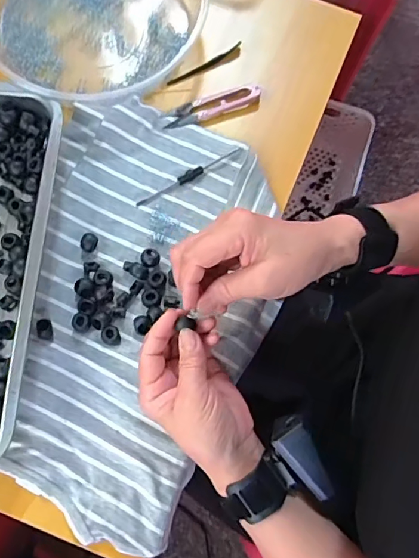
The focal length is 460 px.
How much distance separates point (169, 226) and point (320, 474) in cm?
25.8

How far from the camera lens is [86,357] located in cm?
40.7

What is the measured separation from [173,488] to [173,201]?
26.6 centimetres

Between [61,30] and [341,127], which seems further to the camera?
[341,127]

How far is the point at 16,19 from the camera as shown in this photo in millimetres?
500

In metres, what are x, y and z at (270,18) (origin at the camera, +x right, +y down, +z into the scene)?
(0.062, -0.273, 0.535)

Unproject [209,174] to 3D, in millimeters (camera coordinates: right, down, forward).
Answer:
(-1, -99, 469)

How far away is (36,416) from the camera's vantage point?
39.1cm

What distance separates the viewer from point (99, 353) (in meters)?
0.411

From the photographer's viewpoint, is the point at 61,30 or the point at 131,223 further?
the point at 61,30

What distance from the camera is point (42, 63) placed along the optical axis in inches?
19.09

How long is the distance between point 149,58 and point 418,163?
80.8 cm

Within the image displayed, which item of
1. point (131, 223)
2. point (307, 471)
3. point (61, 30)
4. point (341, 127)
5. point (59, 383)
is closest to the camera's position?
point (307, 471)

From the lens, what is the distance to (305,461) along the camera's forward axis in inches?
13.96

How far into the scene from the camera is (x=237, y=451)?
0.356 metres

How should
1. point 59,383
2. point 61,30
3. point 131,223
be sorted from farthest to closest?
point 61,30 > point 131,223 > point 59,383

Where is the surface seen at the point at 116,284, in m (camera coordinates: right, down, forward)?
(-0.088, 0.006, 0.431)

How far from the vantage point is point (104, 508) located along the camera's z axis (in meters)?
0.370

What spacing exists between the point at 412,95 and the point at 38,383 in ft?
3.597

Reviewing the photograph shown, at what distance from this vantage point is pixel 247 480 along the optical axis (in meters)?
0.348

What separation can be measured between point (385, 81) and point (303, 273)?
0.995 m

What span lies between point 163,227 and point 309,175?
712mm

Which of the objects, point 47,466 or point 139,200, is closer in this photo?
point 47,466
